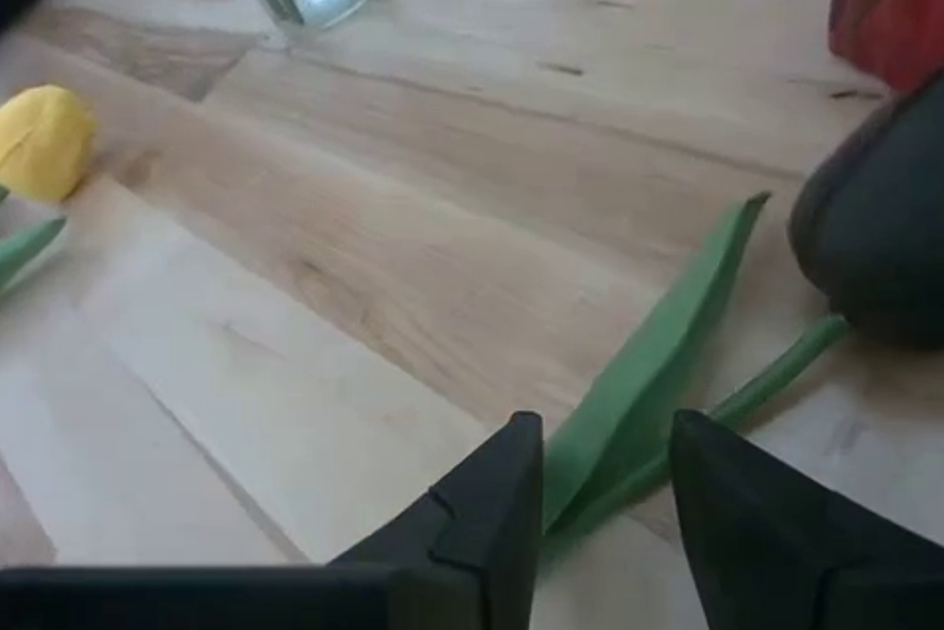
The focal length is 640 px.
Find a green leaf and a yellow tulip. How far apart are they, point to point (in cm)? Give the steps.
Green leaf: at (609, 439), depth ≈ 11.3 cm
Yellow tulip: at (34, 137), depth ≈ 23.9 cm
Offset across the image ≈ 22.4 cm
Depth offset = 23.9 − 11.3 = 12.6 cm
Straight-line distance = √(offset across the image² + depth offset²) = √(22.4² + 12.6²) = 25.7 cm
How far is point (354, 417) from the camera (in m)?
0.15
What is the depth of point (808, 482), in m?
0.08
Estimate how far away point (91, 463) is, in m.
0.17
